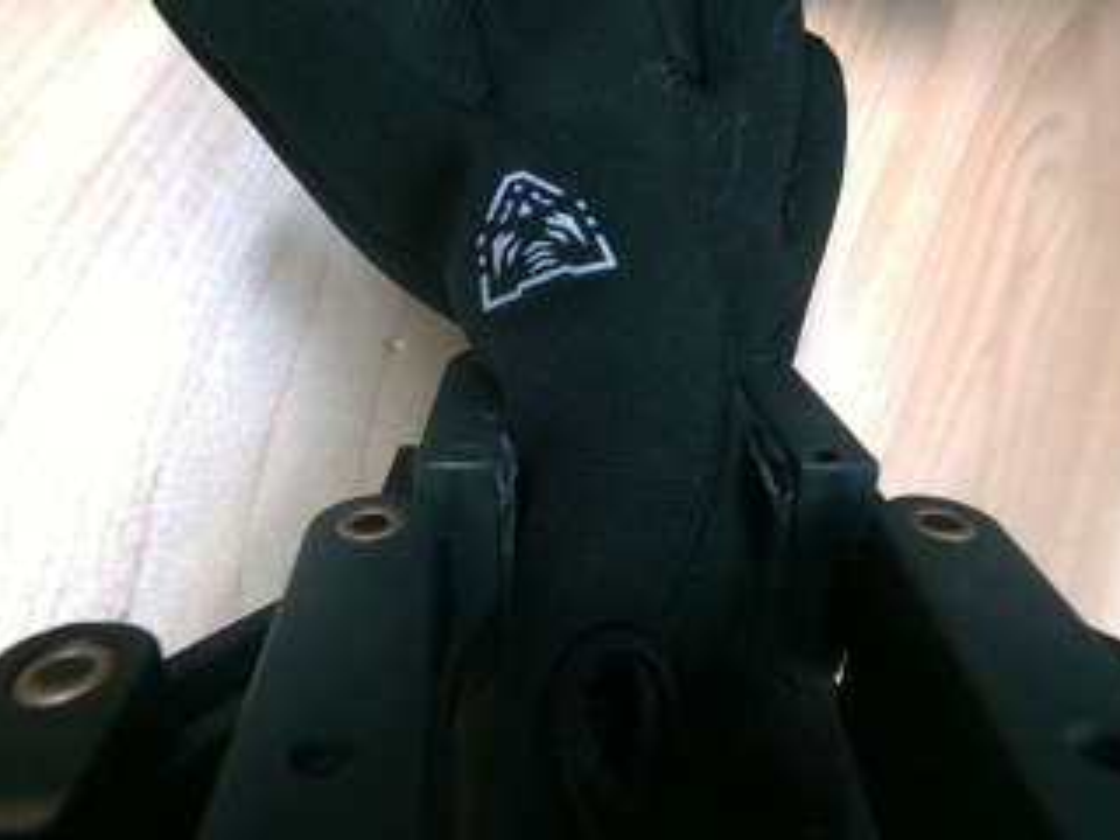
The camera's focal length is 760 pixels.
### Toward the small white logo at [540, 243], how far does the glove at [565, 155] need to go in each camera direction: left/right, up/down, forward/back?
0.3 centimeters to the left, 1.1 centimeters down and 0.2 centimeters back.

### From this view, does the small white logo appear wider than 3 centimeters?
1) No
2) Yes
1) No

